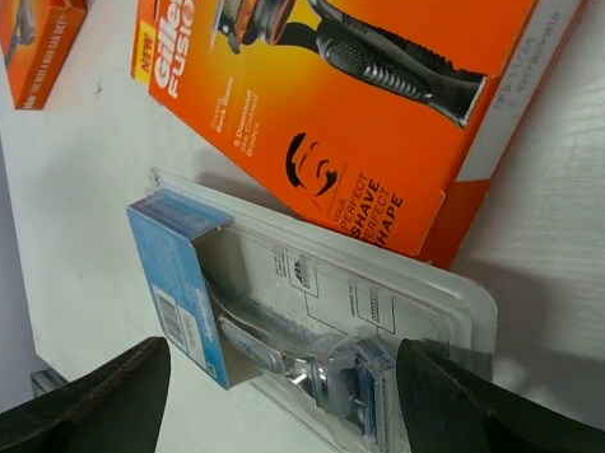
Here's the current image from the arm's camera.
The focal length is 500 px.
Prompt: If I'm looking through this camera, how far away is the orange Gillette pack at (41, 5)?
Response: 36.9 cm

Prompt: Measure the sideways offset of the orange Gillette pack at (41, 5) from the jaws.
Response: 17.8 cm left

